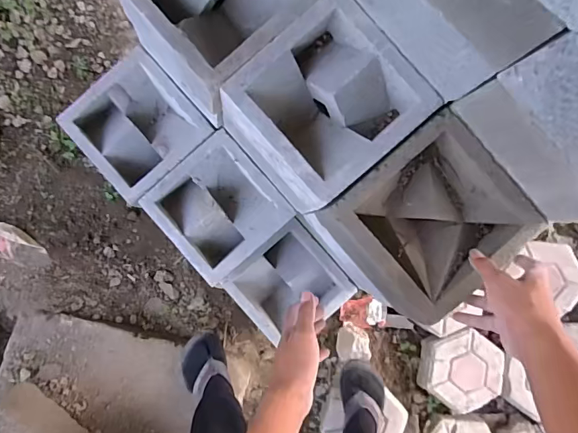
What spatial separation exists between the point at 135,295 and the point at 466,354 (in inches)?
34.11

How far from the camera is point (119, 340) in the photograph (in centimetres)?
95.5

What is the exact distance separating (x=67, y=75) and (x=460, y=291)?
42.28 inches

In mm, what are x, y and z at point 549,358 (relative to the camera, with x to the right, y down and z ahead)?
(239, 135, 426)

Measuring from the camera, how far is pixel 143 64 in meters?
0.717

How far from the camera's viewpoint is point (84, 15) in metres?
1.085

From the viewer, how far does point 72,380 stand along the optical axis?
3.046 ft

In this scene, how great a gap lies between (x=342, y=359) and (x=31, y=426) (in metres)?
0.731

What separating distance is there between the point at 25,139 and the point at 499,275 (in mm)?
1121

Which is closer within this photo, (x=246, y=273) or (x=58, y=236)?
(x=246, y=273)

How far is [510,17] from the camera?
397 mm

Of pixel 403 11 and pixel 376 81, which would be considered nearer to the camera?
pixel 403 11

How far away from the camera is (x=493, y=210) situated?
591mm

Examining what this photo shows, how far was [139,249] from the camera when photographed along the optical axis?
1.078 metres

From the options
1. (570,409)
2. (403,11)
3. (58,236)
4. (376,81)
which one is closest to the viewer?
(570,409)

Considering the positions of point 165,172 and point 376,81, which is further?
point 165,172

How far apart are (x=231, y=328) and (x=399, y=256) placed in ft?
2.140

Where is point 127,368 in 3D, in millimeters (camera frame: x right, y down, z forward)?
(-397, 375, 962)

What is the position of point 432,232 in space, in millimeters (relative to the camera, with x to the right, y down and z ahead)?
(190, 24, 604)

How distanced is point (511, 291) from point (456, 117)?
224 mm

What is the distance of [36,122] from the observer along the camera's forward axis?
1.049m

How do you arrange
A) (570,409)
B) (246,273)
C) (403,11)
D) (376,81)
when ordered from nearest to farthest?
1. (570,409)
2. (403,11)
3. (376,81)
4. (246,273)

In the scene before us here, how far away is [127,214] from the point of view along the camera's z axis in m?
1.080
